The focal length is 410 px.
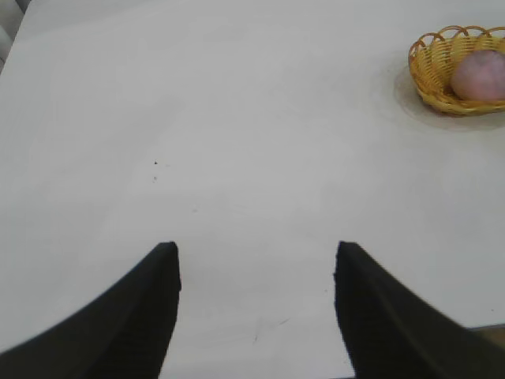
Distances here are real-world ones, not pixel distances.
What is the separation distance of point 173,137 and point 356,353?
377mm

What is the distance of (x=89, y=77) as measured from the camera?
50.7cm

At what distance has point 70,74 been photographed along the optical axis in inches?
20.14

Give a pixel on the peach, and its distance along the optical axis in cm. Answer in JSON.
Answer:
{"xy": [478, 77], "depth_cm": 43.2}

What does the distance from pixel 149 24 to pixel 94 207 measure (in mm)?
294

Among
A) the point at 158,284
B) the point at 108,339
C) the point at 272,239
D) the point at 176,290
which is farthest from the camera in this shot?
the point at 272,239

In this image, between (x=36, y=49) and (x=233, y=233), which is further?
(x=36, y=49)

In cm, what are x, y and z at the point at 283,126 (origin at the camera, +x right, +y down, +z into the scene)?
(2.9, -5.9, 45.8)

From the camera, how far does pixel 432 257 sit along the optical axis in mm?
366

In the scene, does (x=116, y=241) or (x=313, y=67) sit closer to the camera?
(x=116, y=241)

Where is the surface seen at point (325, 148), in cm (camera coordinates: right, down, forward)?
(7.3, -3.4, 44.0)

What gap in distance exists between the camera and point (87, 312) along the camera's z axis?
81 mm

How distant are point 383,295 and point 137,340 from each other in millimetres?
53

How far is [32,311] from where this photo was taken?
342 millimetres

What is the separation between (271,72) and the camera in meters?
0.510

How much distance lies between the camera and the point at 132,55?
531mm

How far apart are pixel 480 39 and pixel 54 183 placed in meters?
0.498

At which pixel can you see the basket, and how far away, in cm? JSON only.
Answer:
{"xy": [432, 66], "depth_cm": 47.5}

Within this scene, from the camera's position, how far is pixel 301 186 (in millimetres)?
412
